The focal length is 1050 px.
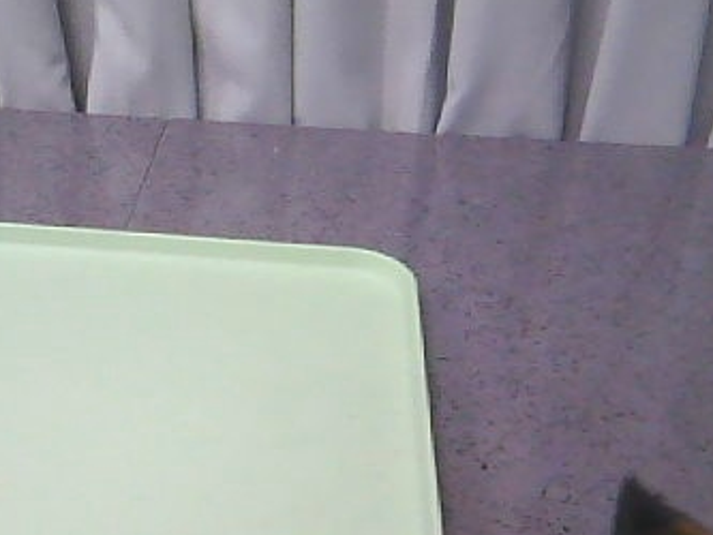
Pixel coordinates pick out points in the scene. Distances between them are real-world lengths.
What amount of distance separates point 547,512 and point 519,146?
38.1cm

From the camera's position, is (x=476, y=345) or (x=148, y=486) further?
(x=476, y=345)

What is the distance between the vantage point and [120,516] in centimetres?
39.9

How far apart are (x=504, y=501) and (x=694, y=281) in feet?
0.770

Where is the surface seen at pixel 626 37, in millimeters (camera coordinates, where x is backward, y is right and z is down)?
(-748, 181, -156)

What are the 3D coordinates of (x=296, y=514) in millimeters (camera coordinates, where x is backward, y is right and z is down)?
(-411, -23, 97)

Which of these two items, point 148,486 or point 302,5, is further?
point 302,5

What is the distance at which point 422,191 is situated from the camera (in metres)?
0.690

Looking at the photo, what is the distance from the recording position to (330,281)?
568 millimetres

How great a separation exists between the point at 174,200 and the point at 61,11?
0.193m

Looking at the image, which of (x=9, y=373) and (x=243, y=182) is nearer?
(x=9, y=373)

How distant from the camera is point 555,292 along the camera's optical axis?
0.590 m

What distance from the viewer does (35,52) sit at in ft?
2.430

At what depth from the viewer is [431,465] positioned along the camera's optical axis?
0.431 m

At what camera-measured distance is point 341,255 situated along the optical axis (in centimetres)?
58.0

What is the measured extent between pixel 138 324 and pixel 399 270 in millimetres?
144

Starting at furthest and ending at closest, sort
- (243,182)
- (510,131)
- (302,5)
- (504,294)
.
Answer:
(510,131), (302,5), (243,182), (504,294)

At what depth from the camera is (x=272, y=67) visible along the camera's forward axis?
0.753 m

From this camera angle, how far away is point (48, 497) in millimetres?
402

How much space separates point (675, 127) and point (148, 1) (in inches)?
15.07

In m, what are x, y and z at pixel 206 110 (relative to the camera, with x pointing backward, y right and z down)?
(-0.777, -0.111, -0.116)

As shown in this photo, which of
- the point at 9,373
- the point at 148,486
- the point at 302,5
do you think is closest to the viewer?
the point at 148,486

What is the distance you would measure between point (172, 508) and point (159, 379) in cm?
8.3
